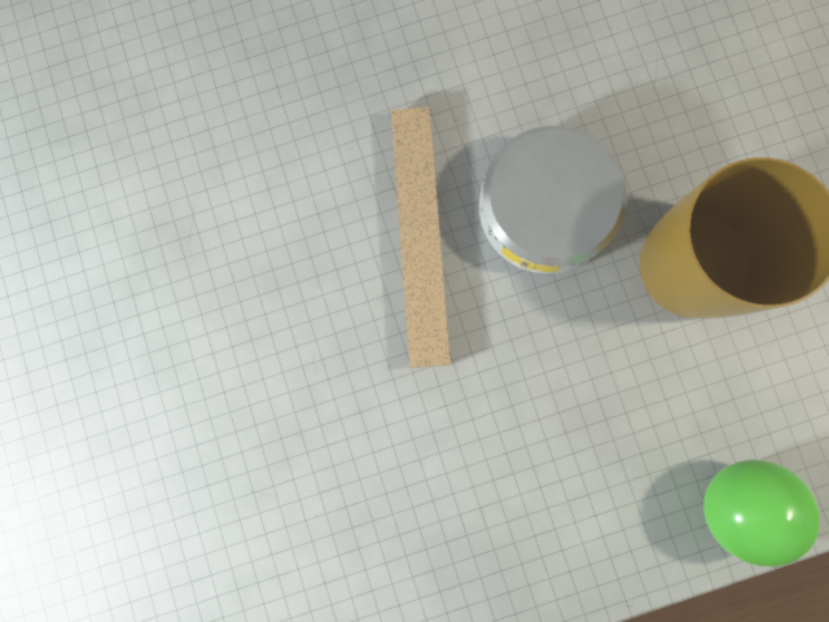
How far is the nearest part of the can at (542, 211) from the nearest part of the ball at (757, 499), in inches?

5.5

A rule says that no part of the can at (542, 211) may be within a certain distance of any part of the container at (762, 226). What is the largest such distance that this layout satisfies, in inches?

0.8

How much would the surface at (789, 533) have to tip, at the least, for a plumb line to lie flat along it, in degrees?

79

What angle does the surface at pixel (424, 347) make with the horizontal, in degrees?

0

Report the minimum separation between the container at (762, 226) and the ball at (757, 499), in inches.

3.2

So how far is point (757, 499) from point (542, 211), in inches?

7.5

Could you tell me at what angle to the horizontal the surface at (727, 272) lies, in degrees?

0

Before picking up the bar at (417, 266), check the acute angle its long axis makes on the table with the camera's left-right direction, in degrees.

86

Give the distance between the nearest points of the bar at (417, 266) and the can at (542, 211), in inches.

1.0

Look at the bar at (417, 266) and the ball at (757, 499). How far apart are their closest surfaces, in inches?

6.4

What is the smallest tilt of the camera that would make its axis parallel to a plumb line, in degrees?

7

